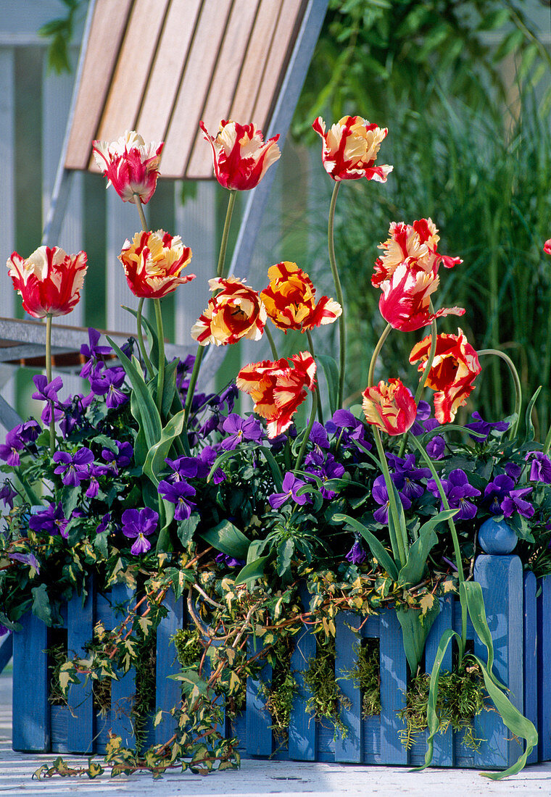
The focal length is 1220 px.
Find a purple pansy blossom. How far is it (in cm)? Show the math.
Position in the image: (457, 493)
Edge pixels: (446, 479), (473, 516)
Size in pixels = √((473 - 446)² + (516 - 479)²) = 46 px
True size ≈ 4.3 cm
Depth = focal length × true size / size in pixels = 1220 × 4.3 / 46 = 114.0 cm
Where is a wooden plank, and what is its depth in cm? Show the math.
Position in the image: (504, 651)
Edge pixels: (498, 767), (503, 557)
Size in pixels = √((503 - 498)² + (767 - 557)²) = 210 px
True size ≈ 18.9 cm
Depth = focal length × true size / size in pixels = 1220 × 18.9 / 210 = 109.8 cm
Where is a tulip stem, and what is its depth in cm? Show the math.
Position in the image: (338, 293)
Edge pixels: (335, 182), (341, 406)
Size in pixels = √((341 - 335)² + (406 - 182)²) = 224 px
True size ≈ 20.8 cm
Depth = focal length × true size / size in pixels = 1220 × 20.8 / 224 = 113.3 cm
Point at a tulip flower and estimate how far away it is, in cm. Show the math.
Position in the image: (448, 372)
Edge pixels: (445, 335), (453, 419)
Size in pixels = √((453 - 445)² + (419 - 335)²) = 84 px
True size ≈ 7.9 cm
Depth = focal length × true size / size in pixels = 1220 × 7.9 / 84 = 114.7 cm
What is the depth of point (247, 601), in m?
1.107
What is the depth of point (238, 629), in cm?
110.1
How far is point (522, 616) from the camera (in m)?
1.114
